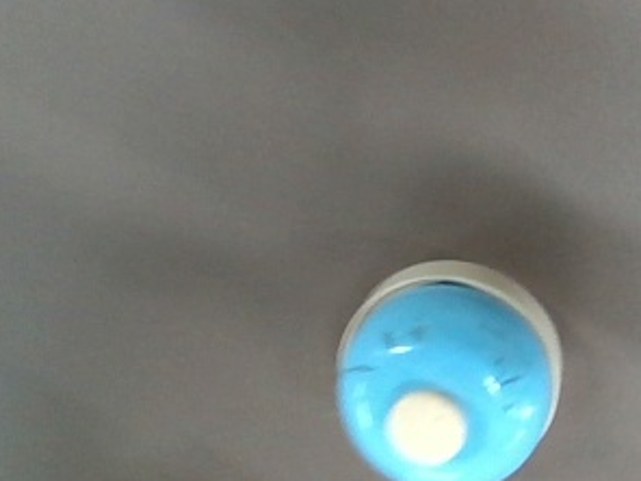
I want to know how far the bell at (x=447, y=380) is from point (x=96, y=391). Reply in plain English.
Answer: Roughly 5.3 in.
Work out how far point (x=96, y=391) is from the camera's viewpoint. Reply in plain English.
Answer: Around 11.5 in.
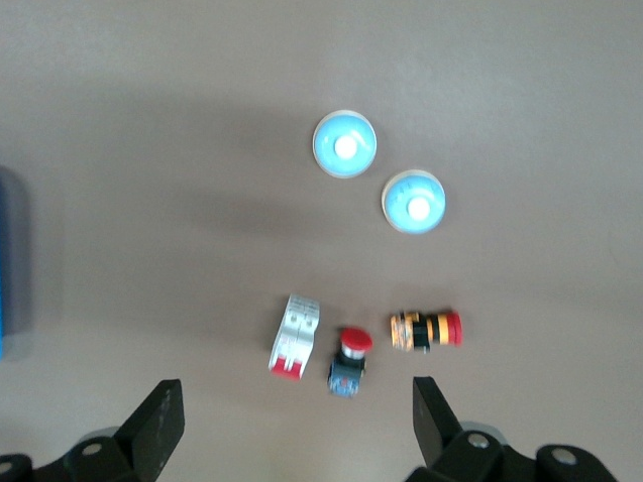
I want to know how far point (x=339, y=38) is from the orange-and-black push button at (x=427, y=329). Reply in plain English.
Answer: Roughly 12.2 in.
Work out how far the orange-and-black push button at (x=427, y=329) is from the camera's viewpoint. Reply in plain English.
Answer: Around 16.8 in.
